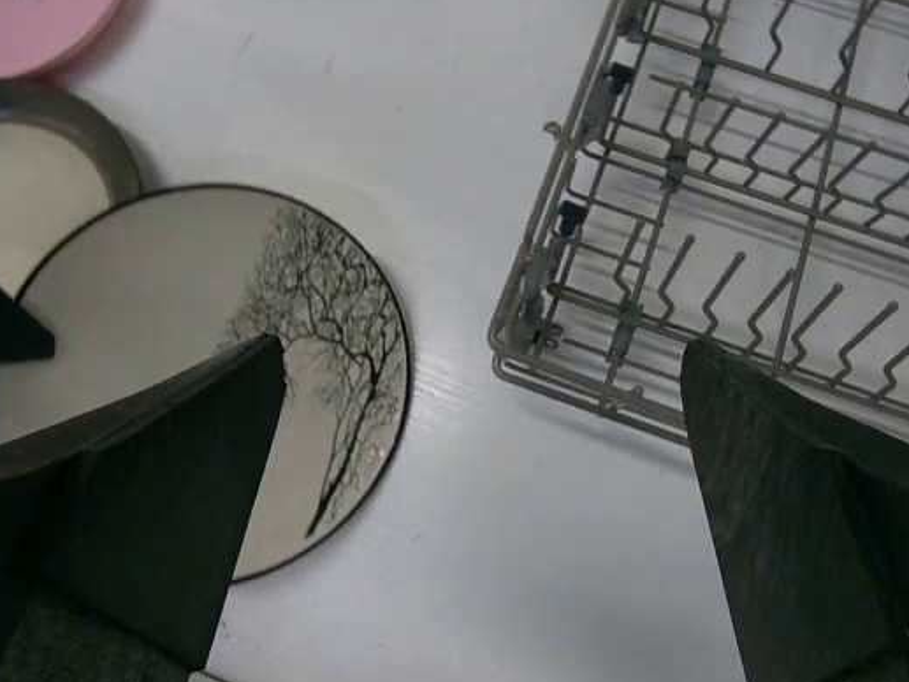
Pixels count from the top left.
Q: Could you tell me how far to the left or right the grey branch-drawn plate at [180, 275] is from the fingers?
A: From here, 7 inches to the left.
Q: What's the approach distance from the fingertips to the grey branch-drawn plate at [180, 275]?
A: Roughly 6 inches ahead of the tips.
